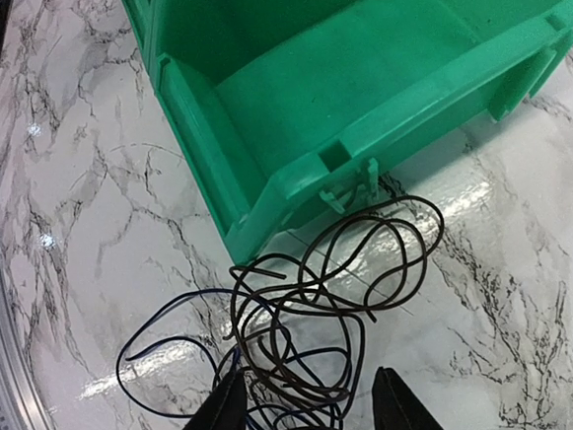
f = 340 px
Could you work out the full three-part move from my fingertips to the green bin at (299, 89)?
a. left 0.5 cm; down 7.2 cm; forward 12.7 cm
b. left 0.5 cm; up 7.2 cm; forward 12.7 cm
b. left 0.5 cm; up 7.2 cm; forward 12.7 cm
